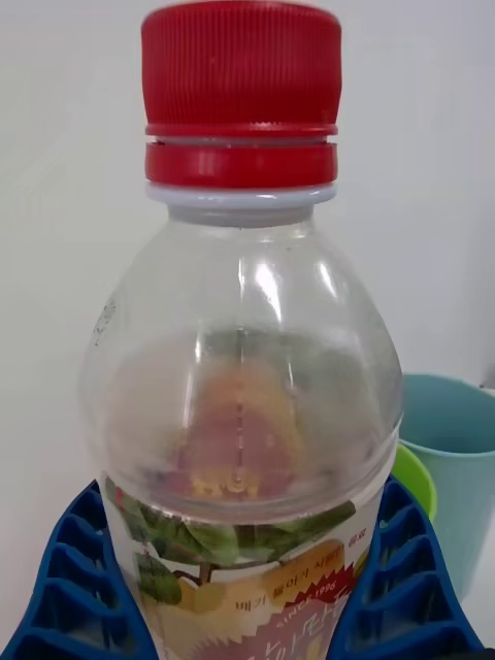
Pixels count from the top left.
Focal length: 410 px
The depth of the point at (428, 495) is 325 mm.
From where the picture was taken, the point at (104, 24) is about 327 mm away.
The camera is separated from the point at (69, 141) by 336 mm.
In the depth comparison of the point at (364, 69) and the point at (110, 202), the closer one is the point at (110, 202).
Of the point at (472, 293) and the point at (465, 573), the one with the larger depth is the point at (472, 293).
